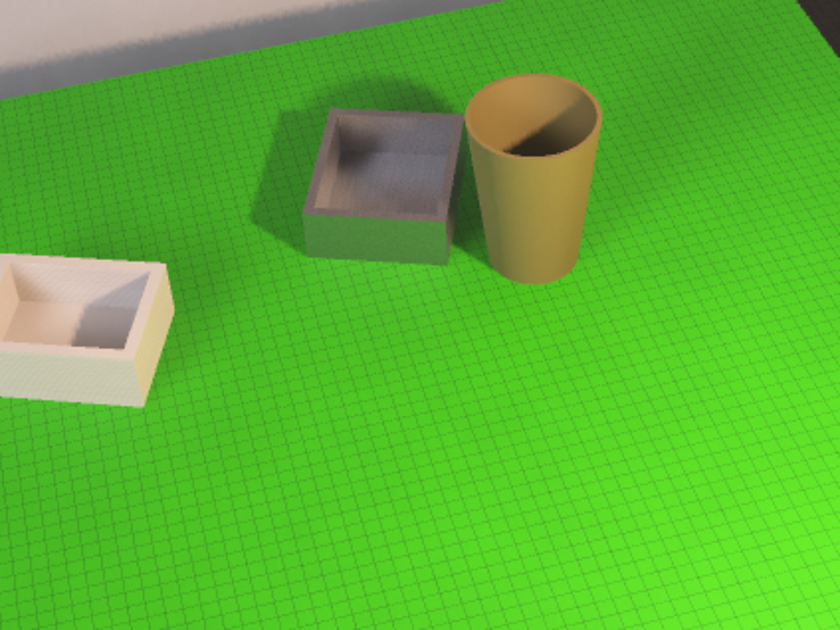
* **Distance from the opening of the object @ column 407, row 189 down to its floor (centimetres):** 3 cm
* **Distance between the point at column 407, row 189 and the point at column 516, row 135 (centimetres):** 10 cm
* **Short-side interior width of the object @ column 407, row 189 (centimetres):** 8 cm
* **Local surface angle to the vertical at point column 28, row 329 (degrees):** 90 deg
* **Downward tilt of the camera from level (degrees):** 46 deg
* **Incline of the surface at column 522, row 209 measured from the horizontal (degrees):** 84 deg
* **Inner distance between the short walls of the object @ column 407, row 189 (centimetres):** 9 cm
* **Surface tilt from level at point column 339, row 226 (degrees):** 89 deg
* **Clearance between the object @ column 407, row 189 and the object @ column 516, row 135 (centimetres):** 2 cm
